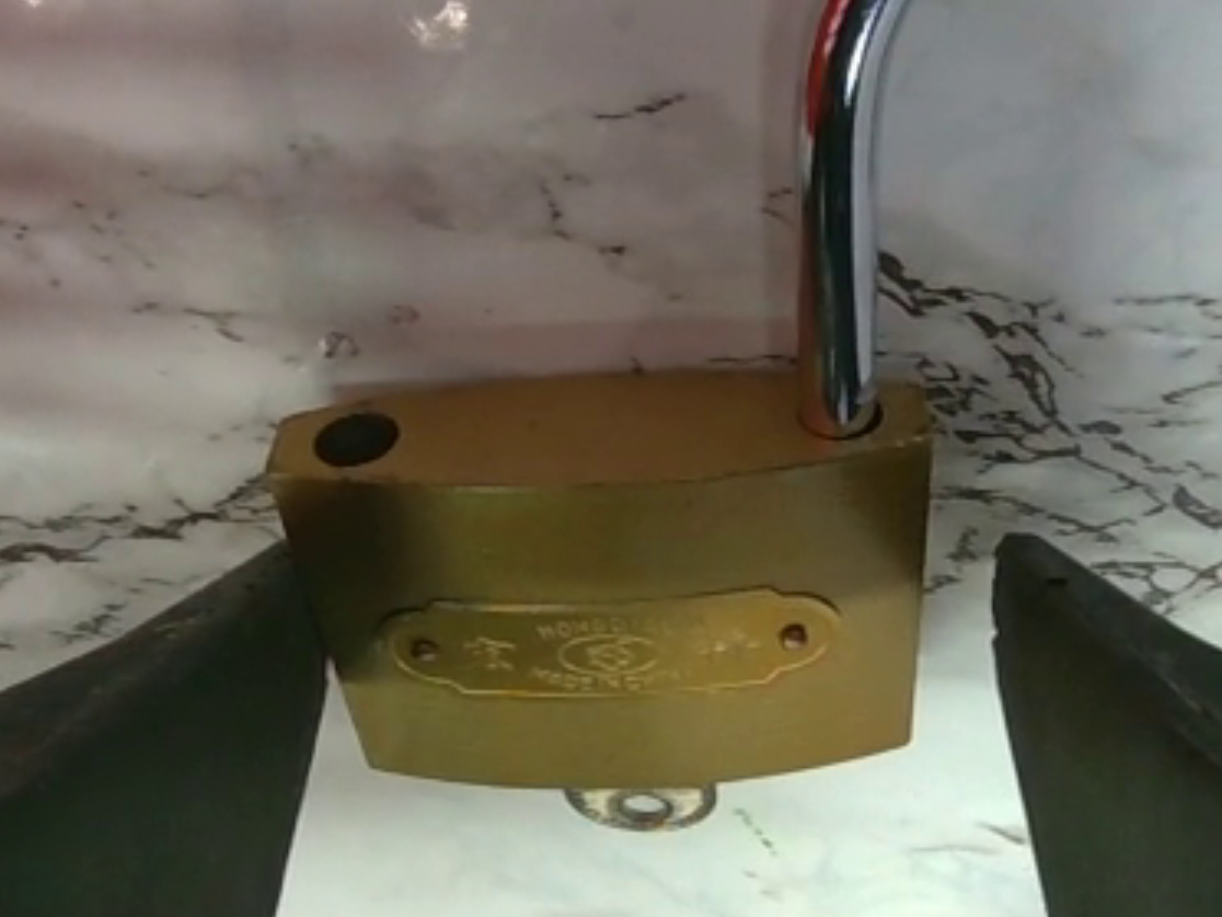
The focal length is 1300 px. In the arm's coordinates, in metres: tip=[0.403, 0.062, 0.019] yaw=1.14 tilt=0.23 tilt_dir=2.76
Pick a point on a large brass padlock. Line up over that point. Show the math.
Large brass padlock: pixel (606, 612)
Where the gripper would land: (659, 558)
Gap right in the picture ≈ -0.005 m
Gap up in the picture ≈ 0.006 m (measured in the arm's xy plane; from this camera angle, the point appears below the landing spot)
Picture right, in the arm's axes = (cos(yaw), sin(yaw)) = (cos(1.14), sin(1.14)) = (0.418, 0.909)
Picture up, in the arm's axes = (-sin(yaw), cos(yaw)) = (-0.909, 0.418)
Move = gap right × picture right + gap up × picture up = -0.005 × (0.418, 0.909) + 0.006 × (-0.909, 0.418) = (-0.008, -0.002) m
New position = tip + move = (0.403, 0.062) + (-0.008, -0.002) = (0.395, 0.060) m
Distance to move = √((-0.008)² + (-0.002)²) = 0.008 m
Already lined up (within 0.02 m)? 0.008 < 0.02, so yes
